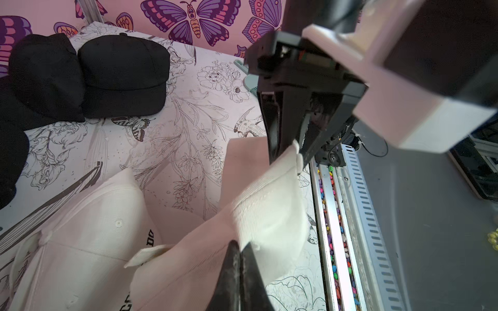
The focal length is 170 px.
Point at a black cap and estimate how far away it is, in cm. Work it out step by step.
Location: (125, 64)
Edges: (122, 33), (126, 115)
Size in the image = sqrt((126 - 122)^2 + (115 - 33)^2) = 82 px
Physical size ≈ 18.9 cm
Distance = focal length * physical size / size in the image = 170 * 18.9 / 82 = 39.2 cm
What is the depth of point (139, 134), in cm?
38.0
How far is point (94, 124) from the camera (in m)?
0.38
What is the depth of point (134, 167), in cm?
33.8
